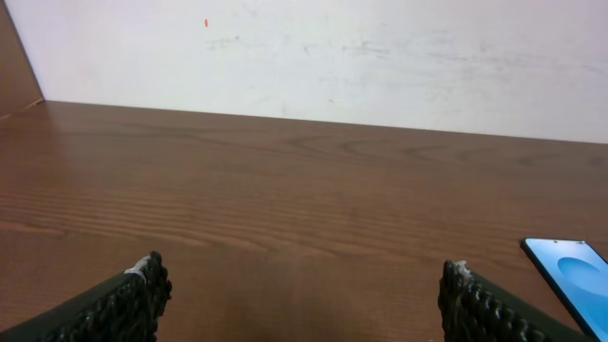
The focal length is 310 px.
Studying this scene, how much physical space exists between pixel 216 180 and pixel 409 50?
0.399m

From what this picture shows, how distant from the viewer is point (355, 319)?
0.262 meters

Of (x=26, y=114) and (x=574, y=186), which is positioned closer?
(x=574, y=186)

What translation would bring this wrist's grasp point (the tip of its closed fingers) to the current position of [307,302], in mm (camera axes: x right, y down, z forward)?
(2, 83, 178)

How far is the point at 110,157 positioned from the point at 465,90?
618mm

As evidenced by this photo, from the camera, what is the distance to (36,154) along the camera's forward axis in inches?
17.92

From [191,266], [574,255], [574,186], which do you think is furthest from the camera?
[574,186]

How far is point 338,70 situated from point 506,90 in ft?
1.041

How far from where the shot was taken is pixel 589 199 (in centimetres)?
43.8

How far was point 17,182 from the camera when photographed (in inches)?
15.55

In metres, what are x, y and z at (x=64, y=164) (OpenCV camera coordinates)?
(-0.345, -0.009, 0.435)

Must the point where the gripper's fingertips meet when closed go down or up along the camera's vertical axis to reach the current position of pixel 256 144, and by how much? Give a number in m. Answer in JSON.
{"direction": "up", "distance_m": 0.078}

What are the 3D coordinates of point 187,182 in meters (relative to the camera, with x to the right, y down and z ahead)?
(-0.161, 0.016, 0.416)

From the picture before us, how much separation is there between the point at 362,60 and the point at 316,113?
0.131 meters

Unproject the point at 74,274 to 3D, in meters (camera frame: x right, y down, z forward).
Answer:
(-0.216, 0.095, 0.284)

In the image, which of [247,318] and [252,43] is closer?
[247,318]

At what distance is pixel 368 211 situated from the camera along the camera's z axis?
387 mm

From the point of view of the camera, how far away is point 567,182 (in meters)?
0.476

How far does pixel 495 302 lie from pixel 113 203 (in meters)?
0.408

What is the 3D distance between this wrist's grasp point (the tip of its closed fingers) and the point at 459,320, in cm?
4.8

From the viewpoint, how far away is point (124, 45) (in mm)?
564

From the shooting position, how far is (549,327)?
62 mm

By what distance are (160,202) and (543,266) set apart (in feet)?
1.423

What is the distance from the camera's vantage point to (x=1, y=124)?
1.734 ft

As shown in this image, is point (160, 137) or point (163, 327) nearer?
point (163, 327)

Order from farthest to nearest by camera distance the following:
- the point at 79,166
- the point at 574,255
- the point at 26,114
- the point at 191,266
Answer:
the point at 26,114
the point at 79,166
the point at 574,255
the point at 191,266

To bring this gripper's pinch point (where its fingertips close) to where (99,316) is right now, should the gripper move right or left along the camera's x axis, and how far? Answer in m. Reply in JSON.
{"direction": "left", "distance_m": 0.047}
